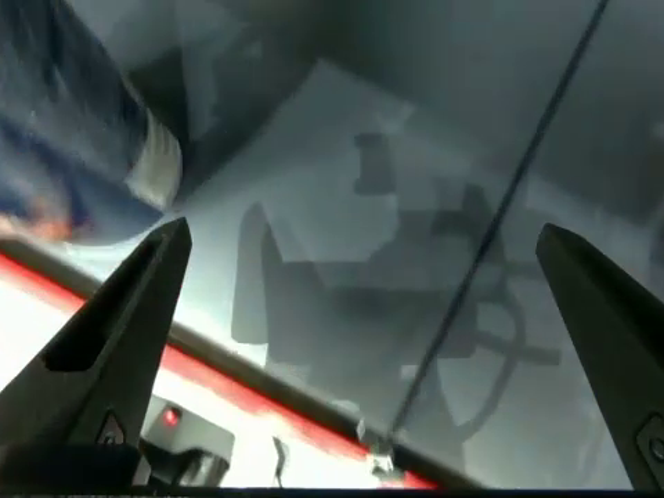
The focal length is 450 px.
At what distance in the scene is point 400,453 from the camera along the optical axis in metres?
0.190

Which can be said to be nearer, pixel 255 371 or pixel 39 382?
pixel 39 382

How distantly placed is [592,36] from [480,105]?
6.9cm

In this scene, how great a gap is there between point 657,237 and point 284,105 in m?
0.181

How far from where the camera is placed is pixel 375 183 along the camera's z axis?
206 mm

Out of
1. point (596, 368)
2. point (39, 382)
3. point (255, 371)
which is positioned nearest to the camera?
point (39, 382)

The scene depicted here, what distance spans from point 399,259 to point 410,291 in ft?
0.048

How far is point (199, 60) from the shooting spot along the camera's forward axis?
21.0cm

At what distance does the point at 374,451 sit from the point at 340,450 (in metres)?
0.014

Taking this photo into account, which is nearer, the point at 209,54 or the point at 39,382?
the point at 39,382

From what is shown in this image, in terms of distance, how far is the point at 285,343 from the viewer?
19.4cm

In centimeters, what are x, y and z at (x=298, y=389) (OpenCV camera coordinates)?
(-1.4, 5.9, 19.2)

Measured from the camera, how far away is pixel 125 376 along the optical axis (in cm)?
8.5

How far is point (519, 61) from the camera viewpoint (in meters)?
0.218

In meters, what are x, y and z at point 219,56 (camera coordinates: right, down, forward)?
(-0.052, -0.089, 0.211)

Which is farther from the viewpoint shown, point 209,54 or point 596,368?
point 209,54

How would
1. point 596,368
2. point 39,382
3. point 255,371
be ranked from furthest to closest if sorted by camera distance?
point 255,371 > point 596,368 > point 39,382

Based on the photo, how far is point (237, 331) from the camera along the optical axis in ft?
0.638

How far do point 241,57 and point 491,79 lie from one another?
0.118 metres

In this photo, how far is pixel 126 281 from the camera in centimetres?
10.1

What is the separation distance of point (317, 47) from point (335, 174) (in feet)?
0.203

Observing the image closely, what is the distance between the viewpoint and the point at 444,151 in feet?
0.687

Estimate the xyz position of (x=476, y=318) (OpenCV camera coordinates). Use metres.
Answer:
(0.063, 0.030, 0.199)
